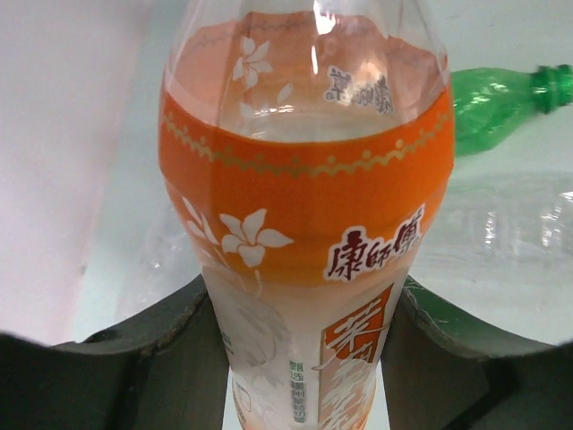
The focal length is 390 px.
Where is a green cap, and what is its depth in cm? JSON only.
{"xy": [553, 80], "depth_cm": 24.5}
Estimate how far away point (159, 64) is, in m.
0.550
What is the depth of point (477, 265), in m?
0.279
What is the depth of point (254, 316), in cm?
8.3
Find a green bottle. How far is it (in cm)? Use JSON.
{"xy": [500, 96], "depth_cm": 25.1}
